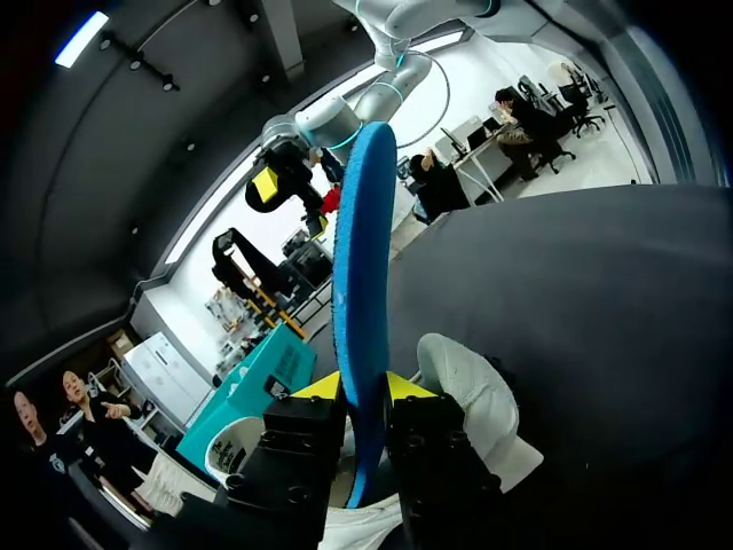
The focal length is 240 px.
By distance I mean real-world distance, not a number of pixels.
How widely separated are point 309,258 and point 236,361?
1.799m

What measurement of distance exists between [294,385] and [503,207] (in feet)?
2.044

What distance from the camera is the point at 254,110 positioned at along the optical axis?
2285mm

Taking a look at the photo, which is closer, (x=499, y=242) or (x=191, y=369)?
(x=499, y=242)

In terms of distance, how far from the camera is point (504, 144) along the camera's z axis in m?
2.338

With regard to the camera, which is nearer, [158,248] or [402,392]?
[402,392]

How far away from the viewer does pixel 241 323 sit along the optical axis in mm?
3108

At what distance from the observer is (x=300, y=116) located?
1.330 feet

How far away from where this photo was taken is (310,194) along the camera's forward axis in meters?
0.354

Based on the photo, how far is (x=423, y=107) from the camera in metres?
2.815

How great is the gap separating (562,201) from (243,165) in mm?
3083

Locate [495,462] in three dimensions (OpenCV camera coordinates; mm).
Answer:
(73, 102, 92)

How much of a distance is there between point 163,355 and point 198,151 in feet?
8.776

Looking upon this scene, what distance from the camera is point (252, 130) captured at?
2.362m

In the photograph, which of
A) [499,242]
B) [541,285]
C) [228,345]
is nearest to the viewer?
[541,285]

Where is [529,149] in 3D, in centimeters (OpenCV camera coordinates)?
(205.4, -163.6, 215.9)

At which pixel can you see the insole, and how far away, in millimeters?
(363,264), 87 millimeters

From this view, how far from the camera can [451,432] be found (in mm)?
68
